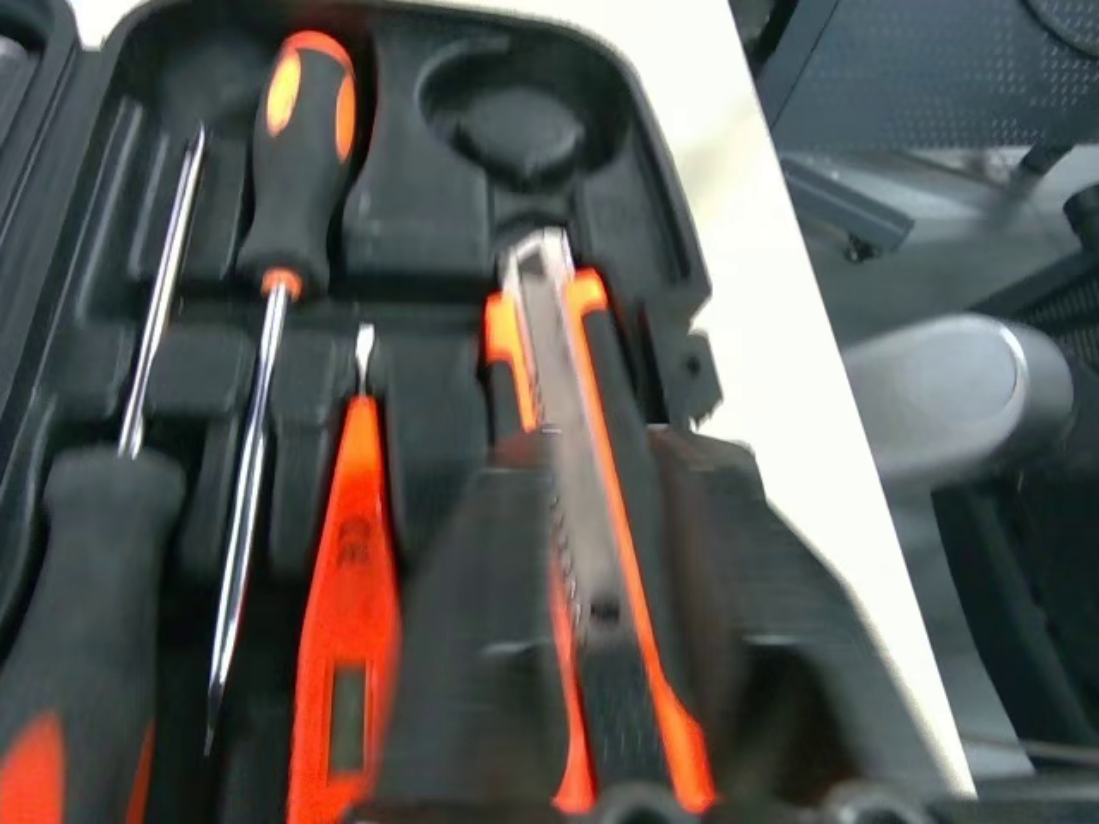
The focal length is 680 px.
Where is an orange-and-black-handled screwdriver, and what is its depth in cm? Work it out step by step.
Location: (352, 613)
Opposite edges: (314, 572), (396, 581)
Apparent span = √((396 − 314)² + (581 − 572)²) = 82 px
Actual span ≈ 1.5 cm
Depth = focal length × actual span ÷ apparent span = 680 × 1.5 ÷ 82 = 12.4 cm
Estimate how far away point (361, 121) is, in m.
0.187
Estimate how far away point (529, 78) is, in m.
0.200
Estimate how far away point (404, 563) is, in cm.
12.5
